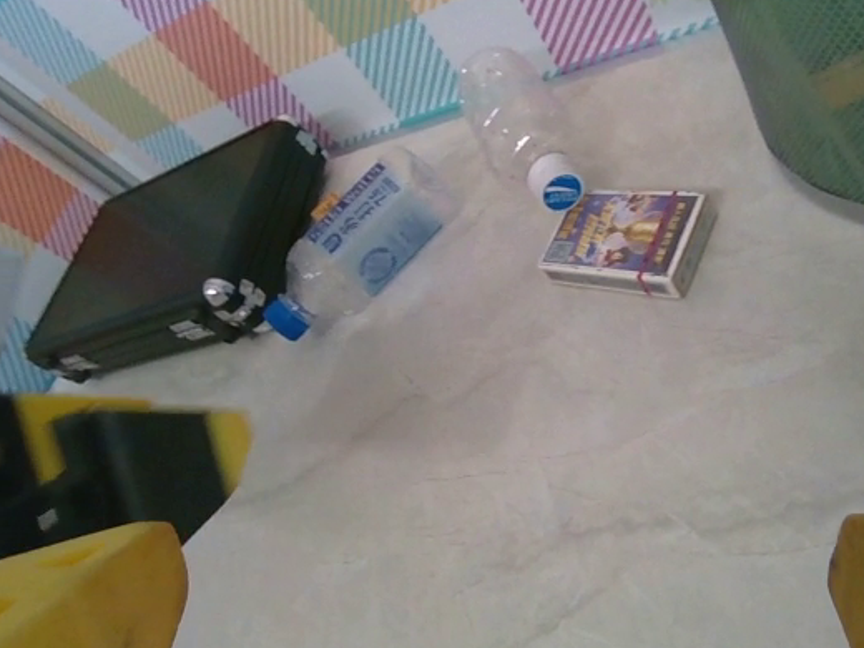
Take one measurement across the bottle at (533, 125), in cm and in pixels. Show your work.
Physical size ≈ 6.1 cm
Endpoints: (482, 151), (564, 110)
Size in pixels = √((564 - 482)² + (151 - 110)²) = 92 px
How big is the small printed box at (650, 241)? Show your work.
Physical size ≈ 8.7 cm
Endpoints: (558, 230), (703, 248)
Size in pixels = √((703 - 558)² + (248 - 230)²) = 146 px
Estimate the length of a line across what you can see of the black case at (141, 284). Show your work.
Physical size ≈ 31.4 cm
Endpoints: (28, 340), (316, 199)
Size in pixels = √((316 - 28)² + (340 - 199)²) = 321 px
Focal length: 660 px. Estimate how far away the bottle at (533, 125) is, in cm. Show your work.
Distance from the camera = focal length × physical size / size in pixels = 660 × 6.1 / 92 = 43.8 cm
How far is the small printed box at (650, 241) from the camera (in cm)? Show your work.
Distance from the camera = focal length × physical size / size in pixels = 660 × 8.7 / 146 = 39.3 cm
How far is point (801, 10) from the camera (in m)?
0.227
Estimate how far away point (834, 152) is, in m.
0.288
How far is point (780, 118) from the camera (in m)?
0.305
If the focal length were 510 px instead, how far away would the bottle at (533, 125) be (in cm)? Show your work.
Distance from the camera = focal length × physical size / size in pixels = 510 × 6.1 / 92 = 33.8 cm
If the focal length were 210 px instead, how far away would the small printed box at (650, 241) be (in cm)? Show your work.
Distance from the camera = focal length × physical size / size in pixels = 210 × 8.7 / 146 = 12.5 cm
